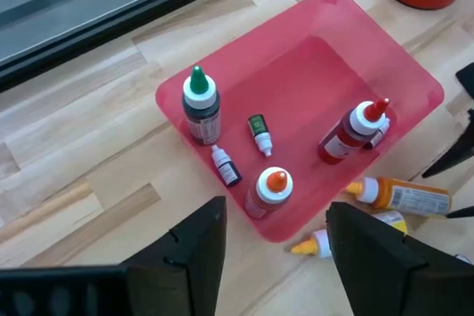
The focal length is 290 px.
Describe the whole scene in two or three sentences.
A red tray sits on a light wooden surface, holding several upright bottles with green, red and orange caps along with some much smaller bottles. More bottles with orange tips lie on their sides next to the tray. Black gripper fingers reach in from the bottom of the view, and other dark pointed shapes show at the right edge.

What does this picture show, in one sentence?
It shows a robot gripper's view of a red tray of small capped bottles on a wooden surface, with a few more bottles lying beside it.

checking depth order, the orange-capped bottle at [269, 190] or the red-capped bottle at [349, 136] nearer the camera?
The orange-capped bottle.

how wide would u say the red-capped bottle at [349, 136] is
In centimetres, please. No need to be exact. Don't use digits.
Three centimetres.

